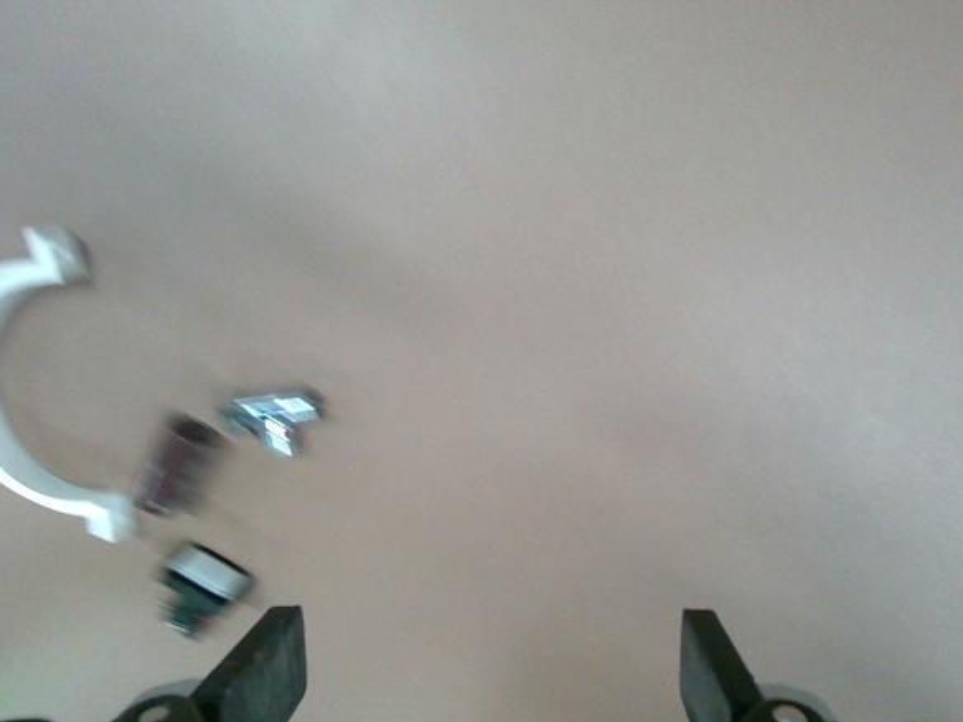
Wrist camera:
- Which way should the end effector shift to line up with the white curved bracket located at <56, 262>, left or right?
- Left.
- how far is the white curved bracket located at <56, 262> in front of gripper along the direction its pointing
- Around 9.1in forward.
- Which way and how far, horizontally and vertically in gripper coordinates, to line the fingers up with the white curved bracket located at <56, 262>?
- The gripper should go 11.0in left and 5.0in up.
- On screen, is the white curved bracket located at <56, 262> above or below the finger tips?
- In the image, the white curved bracket located at <56, 262> is above the finger tips.
